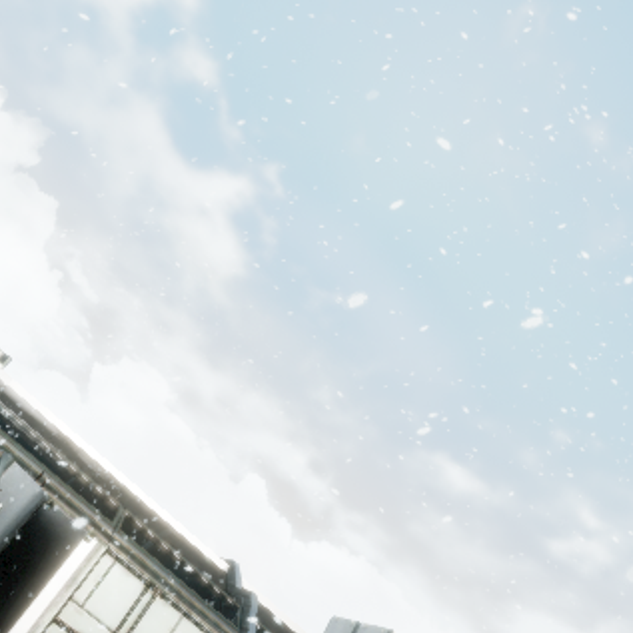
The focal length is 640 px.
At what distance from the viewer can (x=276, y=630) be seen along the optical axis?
16.3m

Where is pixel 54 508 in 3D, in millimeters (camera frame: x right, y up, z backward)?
(-5008, -3630, -12087)

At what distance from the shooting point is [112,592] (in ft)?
39.9

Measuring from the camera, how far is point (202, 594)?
53.9 ft

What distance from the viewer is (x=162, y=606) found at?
12.6 m

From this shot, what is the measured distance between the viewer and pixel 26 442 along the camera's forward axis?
1675cm

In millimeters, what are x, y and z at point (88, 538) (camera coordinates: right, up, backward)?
(-4417, -4249, -12282)

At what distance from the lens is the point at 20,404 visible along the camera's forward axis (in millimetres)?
14506

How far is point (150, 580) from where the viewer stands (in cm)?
1286

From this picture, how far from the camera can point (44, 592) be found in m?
11.7

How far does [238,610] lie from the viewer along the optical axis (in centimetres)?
1471

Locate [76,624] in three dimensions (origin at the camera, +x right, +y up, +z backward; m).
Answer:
(-4.41, -5.59, -11.69)
